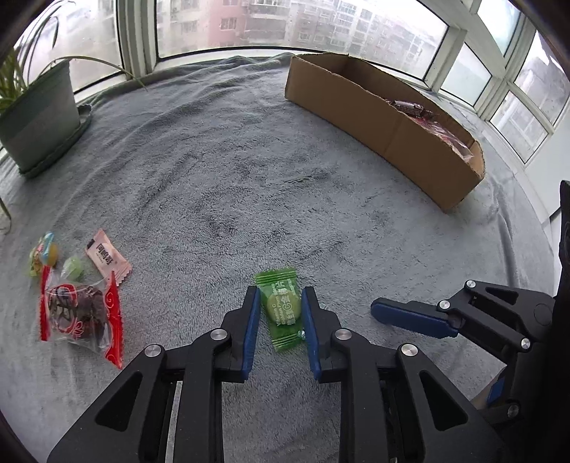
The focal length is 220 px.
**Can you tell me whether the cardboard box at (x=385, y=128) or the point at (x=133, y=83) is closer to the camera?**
the cardboard box at (x=385, y=128)

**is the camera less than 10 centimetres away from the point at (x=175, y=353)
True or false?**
true

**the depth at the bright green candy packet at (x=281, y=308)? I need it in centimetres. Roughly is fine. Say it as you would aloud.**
twelve centimetres

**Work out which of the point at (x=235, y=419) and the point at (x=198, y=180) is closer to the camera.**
the point at (x=235, y=419)

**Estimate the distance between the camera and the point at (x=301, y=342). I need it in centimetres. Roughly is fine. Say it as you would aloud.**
eleven centimetres

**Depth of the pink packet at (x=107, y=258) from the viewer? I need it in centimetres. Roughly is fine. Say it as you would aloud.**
eleven centimetres

